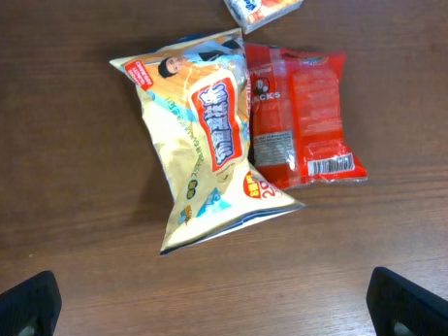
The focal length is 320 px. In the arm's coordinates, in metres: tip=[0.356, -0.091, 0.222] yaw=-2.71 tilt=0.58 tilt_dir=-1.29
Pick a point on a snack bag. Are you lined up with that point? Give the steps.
Snack bag: pixel (190, 79)
Spot straight below the gripper: (194, 237)
Gap right in the image ≈ -0.006 m
Gap up in the image ≈ 0.142 m
Image right, in the arm's axes = (cos(yaw), sin(yaw)) = (cos(-2.71), sin(-2.71)) = (-0.908, -0.418)
Image up, in the arm's axes = (-sin(yaw), cos(yaw)) = (0.418, -0.908)
Move = gap right × image right + gap up × image up = -0.006 × (-0.908, -0.418) + 0.142 × (0.418, -0.908) = (0.065, -0.126) m
Goal = tip + move = (0.356, -0.091) + (0.065, -0.126) = (0.421, -0.217) m
Distance to move = √(0.065² + (-0.126)²) = 0.142 m
Lined up (within 0.02 m)? 0.142 ≥ 0.02, so no
